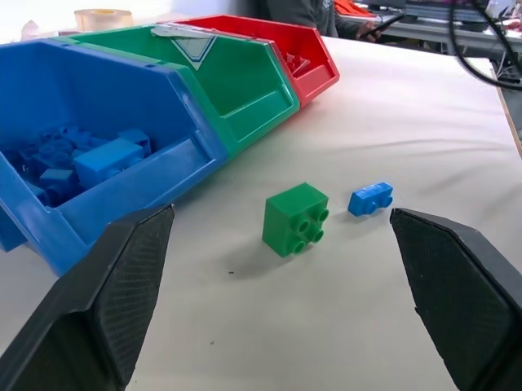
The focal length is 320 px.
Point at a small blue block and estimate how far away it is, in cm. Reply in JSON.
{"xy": [99, 164], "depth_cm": 16.2}
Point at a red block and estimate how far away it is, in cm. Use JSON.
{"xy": [305, 64], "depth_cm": 33.9}
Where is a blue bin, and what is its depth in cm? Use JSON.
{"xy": [57, 85], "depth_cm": 25.5}
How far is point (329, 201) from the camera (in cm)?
22.9
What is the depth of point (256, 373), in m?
0.128
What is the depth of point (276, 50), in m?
0.293
